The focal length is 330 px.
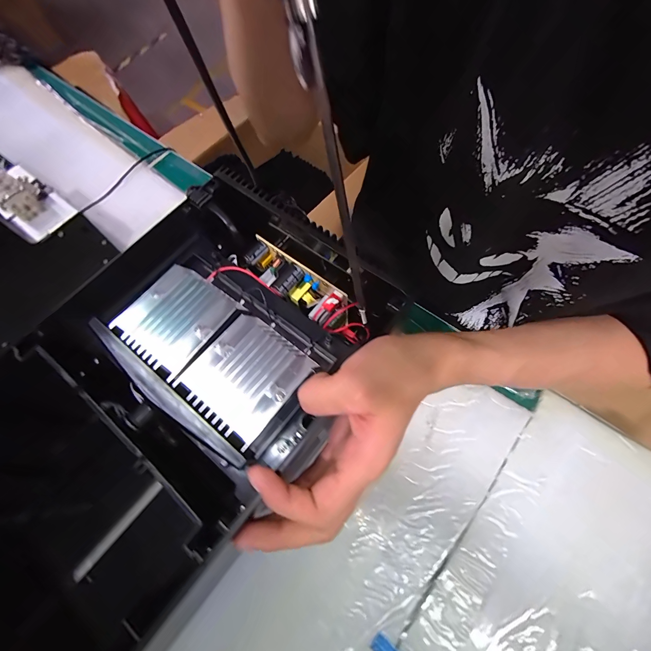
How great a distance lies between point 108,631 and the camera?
241 mm

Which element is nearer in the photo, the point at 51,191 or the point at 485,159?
the point at 485,159

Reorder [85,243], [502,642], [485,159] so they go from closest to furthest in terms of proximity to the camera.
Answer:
1. [485,159]
2. [502,642]
3. [85,243]

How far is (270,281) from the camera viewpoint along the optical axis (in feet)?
0.97

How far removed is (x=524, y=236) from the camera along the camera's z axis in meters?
0.25

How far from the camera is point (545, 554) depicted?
0.26 metres

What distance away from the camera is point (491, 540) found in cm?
26.9

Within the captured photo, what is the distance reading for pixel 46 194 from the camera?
0.36 m

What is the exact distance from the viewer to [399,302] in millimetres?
218

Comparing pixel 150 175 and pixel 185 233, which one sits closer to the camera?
pixel 185 233

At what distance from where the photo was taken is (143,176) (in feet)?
1.54

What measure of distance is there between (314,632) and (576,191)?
363 mm

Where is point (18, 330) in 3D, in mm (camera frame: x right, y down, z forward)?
(-339, 6, 365)

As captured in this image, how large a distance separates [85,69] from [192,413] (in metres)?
1.46

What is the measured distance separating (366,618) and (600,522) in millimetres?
203

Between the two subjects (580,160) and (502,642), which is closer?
(580,160)

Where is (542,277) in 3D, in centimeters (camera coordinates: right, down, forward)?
(16.8, -3.7, 25.7)

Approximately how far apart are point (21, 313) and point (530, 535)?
1.762 feet

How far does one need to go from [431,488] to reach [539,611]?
10.8cm

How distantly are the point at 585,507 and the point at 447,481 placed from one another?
0.365ft

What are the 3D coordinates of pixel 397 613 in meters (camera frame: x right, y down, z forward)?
(0.055, 0.221, 0.254)

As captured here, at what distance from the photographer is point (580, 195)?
208 millimetres

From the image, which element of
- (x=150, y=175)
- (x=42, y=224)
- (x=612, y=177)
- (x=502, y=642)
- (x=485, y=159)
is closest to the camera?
(x=612, y=177)
